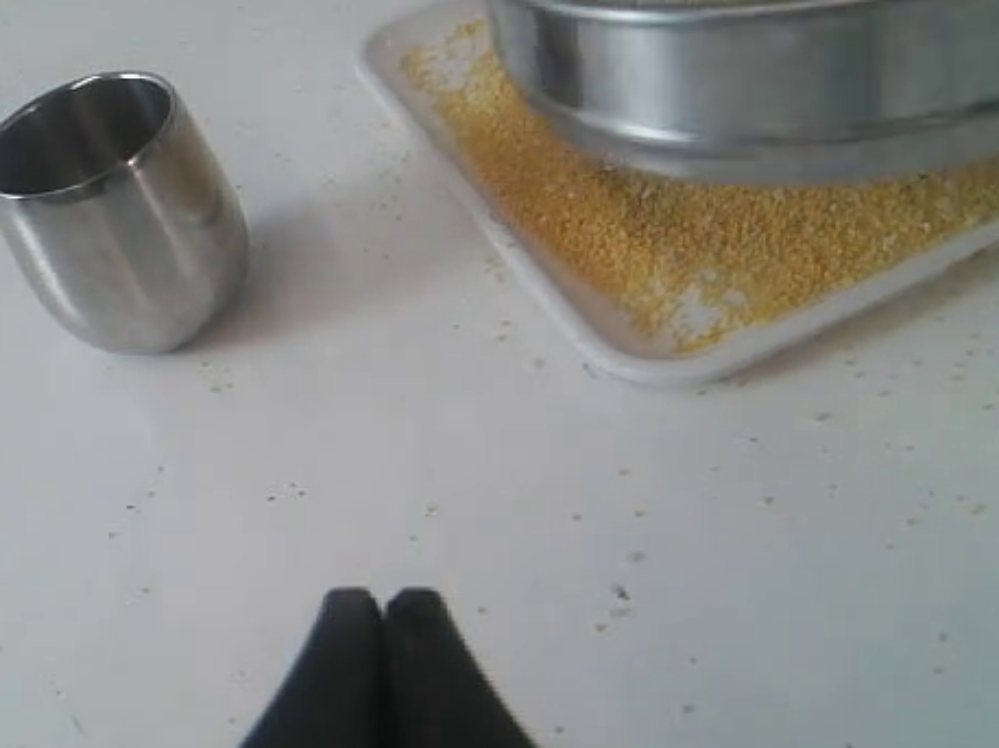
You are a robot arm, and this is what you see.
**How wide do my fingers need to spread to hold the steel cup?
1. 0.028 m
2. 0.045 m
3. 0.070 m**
3

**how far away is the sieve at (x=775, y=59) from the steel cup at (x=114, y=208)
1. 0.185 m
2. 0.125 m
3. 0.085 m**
1

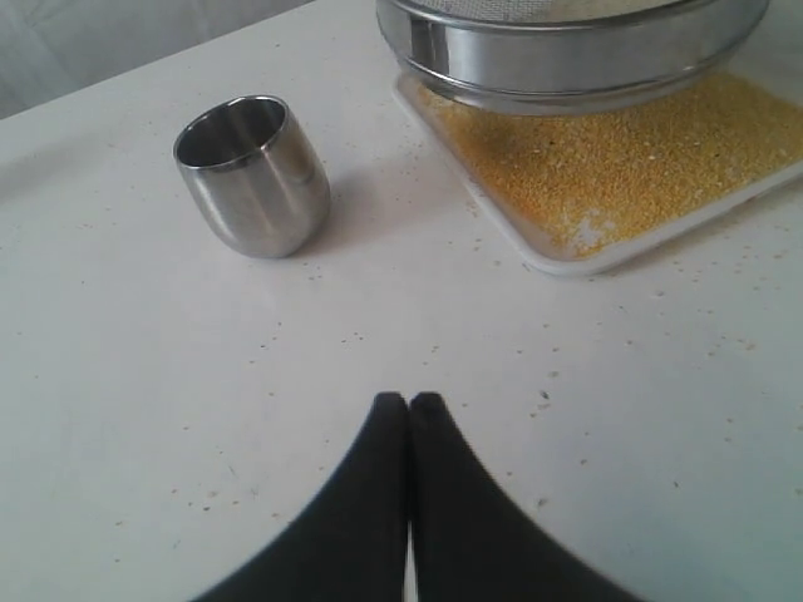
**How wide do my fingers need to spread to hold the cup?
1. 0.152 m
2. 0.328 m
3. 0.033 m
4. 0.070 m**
4

